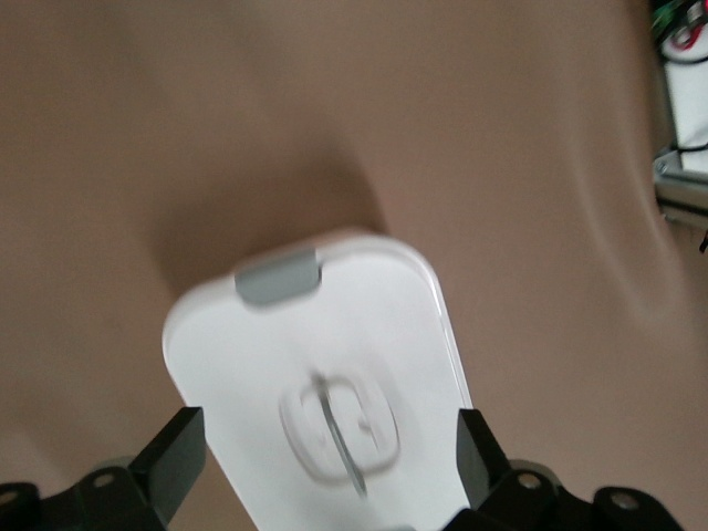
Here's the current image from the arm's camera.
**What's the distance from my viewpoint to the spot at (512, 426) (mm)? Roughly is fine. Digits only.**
596

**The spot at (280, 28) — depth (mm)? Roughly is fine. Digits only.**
411

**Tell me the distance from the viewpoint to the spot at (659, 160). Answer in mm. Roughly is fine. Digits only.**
482

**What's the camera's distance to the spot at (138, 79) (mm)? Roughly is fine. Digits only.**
416

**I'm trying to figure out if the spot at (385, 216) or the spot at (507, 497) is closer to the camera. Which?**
spot at (507, 497)

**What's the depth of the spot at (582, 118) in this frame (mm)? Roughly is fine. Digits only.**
461

